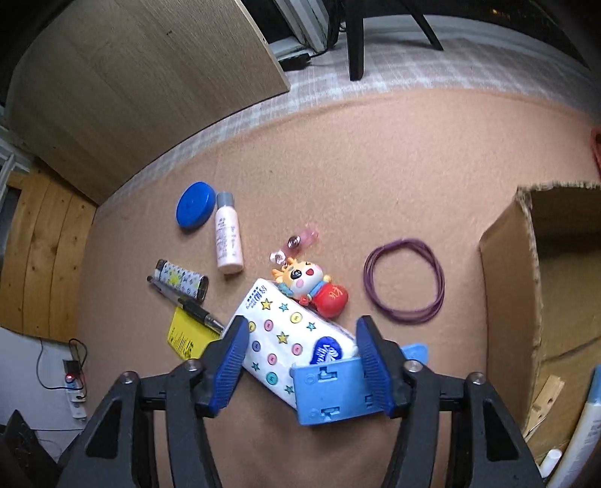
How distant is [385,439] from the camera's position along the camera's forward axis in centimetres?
10.9

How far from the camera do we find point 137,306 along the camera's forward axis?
0.766 feet

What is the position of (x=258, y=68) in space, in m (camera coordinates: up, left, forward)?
(0.218, 0.049, 0.191)

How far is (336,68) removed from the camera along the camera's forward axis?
0.207m

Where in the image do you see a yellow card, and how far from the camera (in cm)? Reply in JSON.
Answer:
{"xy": [184, 338], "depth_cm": 18.7}

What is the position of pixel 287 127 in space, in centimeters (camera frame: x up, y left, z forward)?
(13.0, 1.4, 20.0)

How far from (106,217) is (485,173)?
60.5 centimetres

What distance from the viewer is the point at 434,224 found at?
13.1 cm

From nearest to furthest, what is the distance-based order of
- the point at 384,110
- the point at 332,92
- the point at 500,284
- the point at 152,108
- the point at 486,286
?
the point at 500,284, the point at 486,286, the point at 384,110, the point at 332,92, the point at 152,108

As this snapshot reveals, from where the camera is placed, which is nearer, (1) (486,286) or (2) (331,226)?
(1) (486,286)

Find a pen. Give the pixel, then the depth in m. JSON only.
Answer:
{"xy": [184, 300], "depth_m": 0.188}

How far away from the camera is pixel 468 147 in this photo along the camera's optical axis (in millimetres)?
129

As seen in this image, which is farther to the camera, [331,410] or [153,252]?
[153,252]

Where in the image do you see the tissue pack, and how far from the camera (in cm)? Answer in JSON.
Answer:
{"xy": [289, 338], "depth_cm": 12.1}

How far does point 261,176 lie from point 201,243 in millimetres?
84

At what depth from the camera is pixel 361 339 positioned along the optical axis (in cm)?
10.6

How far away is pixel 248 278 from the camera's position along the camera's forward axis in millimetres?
175

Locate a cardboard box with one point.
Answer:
(526, 282)

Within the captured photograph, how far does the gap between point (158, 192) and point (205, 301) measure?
0.635 ft

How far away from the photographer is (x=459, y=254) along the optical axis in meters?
0.120

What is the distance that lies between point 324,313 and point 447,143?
0.156 metres
